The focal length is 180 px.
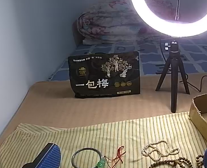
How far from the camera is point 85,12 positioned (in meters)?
1.164

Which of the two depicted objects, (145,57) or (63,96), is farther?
(145,57)

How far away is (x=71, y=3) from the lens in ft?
3.929

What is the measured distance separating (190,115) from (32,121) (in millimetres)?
479

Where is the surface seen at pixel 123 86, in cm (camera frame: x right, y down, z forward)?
(6.6, 0.8, 58.3)

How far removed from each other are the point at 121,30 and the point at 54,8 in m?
0.508

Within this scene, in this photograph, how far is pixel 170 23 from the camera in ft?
1.405

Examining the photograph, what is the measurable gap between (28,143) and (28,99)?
0.253 meters

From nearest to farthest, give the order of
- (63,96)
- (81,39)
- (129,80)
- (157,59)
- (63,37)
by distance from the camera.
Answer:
(129,80) → (63,96) → (157,59) → (63,37) → (81,39)

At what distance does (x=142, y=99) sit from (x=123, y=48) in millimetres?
619

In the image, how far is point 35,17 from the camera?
2.434 feet

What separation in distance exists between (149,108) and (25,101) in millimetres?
463

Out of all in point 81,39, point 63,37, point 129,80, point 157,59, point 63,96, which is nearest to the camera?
point 129,80

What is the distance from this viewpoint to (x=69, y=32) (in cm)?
119.2

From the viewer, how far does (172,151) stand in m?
0.357

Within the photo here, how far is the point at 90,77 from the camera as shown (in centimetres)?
58.8

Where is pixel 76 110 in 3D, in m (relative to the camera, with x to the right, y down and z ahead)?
(-0.090, 0.083, 0.560)

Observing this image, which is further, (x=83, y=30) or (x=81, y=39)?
(x=81, y=39)

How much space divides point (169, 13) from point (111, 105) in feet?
2.908

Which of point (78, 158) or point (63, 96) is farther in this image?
point (63, 96)

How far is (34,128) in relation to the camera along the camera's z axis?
492mm

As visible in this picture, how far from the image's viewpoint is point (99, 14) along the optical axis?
117.2 centimetres

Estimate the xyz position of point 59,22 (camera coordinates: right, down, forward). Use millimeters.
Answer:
(-278, -372, 1002)
